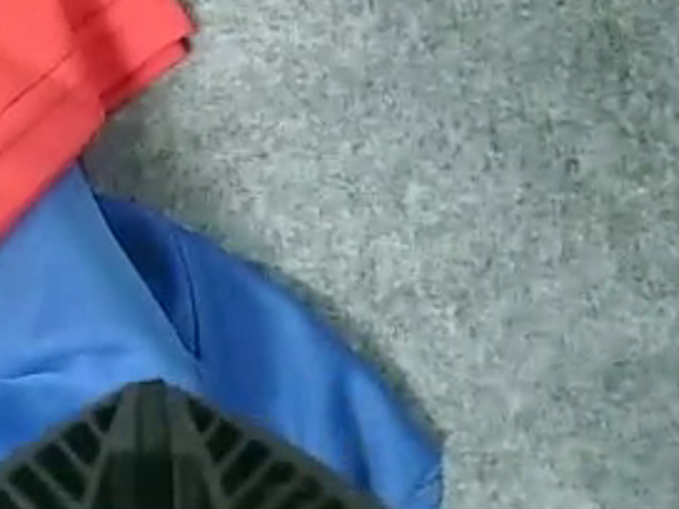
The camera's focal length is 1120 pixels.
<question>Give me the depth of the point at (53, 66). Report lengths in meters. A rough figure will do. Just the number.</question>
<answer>0.25</answer>
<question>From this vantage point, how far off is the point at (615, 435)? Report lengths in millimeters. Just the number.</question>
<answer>282</answer>
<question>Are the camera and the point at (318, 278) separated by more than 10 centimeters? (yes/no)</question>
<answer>yes</answer>
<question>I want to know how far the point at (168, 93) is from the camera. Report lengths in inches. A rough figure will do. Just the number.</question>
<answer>11</answer>
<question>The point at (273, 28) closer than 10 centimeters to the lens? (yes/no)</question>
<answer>no</answer>
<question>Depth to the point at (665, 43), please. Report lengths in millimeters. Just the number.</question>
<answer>282</answer>
